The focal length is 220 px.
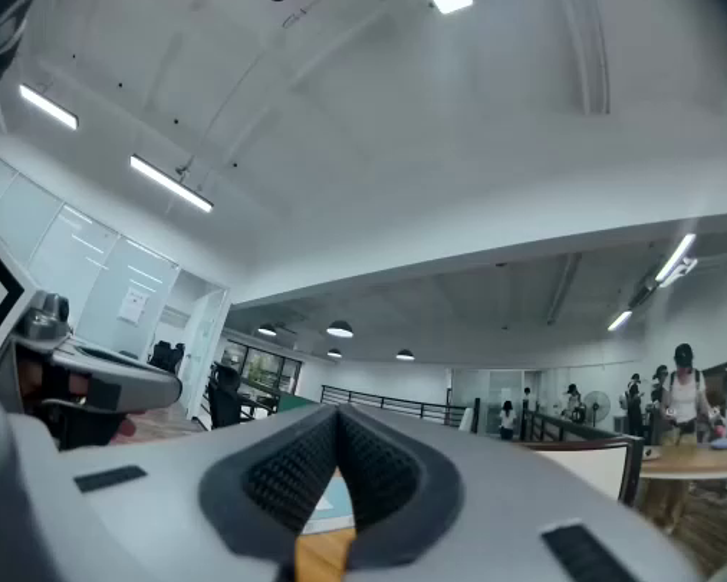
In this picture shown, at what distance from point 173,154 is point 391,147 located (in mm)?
2995

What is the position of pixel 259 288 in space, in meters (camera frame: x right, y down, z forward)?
(-1.604, -0.049, 3.099)

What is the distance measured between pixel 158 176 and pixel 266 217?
183.4 centimetres

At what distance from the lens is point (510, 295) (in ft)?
13.867

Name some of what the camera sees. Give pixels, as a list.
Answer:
- blue file (325, 503)

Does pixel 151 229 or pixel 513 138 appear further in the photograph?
pixel 151 229

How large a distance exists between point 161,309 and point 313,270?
2560 mm

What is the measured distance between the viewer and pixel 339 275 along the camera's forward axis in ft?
6.886

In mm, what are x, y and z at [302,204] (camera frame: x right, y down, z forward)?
(-957, -1394, 3241)

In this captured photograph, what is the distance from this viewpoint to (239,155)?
8.073 ft

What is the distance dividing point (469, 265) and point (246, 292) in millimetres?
3274

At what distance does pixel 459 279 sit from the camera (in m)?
4.132

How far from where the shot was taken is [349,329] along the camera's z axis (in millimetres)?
4032

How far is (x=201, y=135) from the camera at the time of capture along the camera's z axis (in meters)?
2.059

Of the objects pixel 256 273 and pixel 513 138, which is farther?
pixel 256 273

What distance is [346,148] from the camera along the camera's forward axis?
7.917 feet

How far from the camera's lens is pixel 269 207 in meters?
3.184

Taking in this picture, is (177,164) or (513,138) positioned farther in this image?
(177,164)
